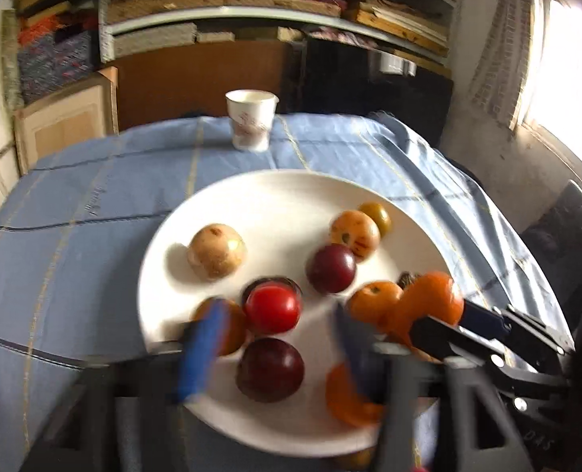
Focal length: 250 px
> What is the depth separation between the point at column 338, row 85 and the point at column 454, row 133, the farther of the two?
roughly 23.8 centimeters
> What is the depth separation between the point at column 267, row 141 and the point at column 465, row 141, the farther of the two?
roughly 80.2 centimeters
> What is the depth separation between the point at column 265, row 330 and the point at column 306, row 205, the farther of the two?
roughly 12.1 centimeters
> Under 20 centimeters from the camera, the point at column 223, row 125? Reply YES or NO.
NO
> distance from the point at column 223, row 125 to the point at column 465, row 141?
roughly 151.1 centimeters
